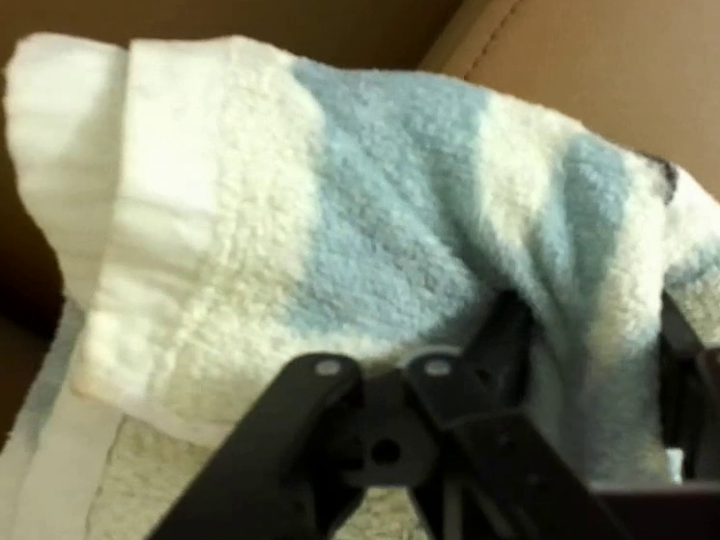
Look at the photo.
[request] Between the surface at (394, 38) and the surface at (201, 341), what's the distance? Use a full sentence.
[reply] distance from the surface at (394, 38) to the surface at (201, 341) is roughly 299 millimeters
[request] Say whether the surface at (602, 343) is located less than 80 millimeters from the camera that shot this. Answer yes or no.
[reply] No
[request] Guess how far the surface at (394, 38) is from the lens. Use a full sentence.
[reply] The surface at (394, 38) lies at roughly 396 millimeters from the camera.
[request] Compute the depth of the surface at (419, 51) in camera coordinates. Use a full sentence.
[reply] The surface at (419, 51) sits 399 millimeters from the camera.
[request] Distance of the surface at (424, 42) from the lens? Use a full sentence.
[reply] Looking through the camera, the surface at (424, 42) is about 399 millimeters away.
